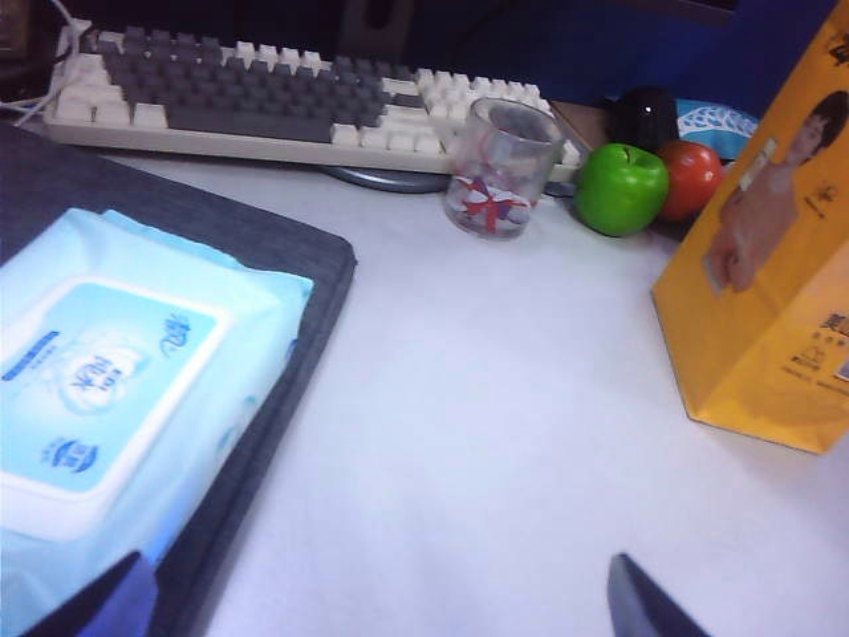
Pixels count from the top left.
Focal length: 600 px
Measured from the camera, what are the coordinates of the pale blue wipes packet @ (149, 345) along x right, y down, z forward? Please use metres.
(-0.110, 0.010, 0.232)
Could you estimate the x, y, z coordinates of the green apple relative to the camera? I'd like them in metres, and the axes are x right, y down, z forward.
(0.163, -0.122, 0.523)
